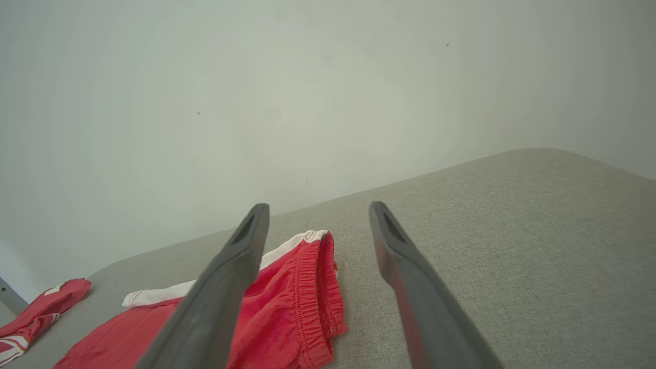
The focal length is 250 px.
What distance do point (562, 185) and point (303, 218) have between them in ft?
1.257

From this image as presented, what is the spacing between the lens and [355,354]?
8.19 inches

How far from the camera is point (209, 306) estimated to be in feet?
0.210

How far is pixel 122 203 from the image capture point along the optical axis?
28.53 inches

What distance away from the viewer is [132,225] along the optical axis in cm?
75.5

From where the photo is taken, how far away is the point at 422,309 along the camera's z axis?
0.065 m

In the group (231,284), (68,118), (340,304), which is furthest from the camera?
(68,118)

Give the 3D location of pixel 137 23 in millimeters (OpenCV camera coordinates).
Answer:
(-438, -410, 533)

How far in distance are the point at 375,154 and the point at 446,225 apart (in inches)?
13.77

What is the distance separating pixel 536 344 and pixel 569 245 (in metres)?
0.118

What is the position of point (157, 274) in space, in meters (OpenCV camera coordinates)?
(-0.310, 0.125, 0.435)

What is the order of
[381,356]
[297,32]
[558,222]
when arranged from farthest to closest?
[297,32]
[558,222]
[381,356]

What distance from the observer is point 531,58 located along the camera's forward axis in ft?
1.687

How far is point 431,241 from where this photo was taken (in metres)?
0.292

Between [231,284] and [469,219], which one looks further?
[469,219]

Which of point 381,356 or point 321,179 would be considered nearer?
point 381,356

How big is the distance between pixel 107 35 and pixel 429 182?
2.578 ft

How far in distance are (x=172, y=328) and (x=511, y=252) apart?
11.31 inches

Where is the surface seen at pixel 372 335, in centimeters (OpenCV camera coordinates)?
(3.6, 11.4, 21.6)

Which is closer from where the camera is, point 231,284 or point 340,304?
point 231,284

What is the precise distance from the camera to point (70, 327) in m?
0.375

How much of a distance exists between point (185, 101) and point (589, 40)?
90.6 cm

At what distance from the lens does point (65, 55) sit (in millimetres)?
566
